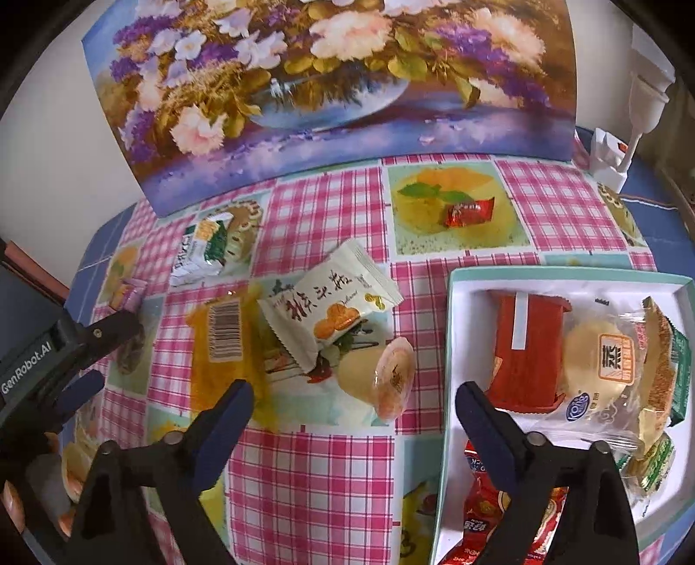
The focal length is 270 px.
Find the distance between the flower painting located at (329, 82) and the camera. The depth is 0.194 meters.
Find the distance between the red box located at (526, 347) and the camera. The depth is 0.126 meters.
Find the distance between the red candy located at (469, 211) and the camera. The depth is 0.184 meters.
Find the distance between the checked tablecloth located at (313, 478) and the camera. The depth is 0.151 meters.
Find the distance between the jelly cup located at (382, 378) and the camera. The depth is 0.131 meters.
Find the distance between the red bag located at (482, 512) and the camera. The depth is 0.099 meters.
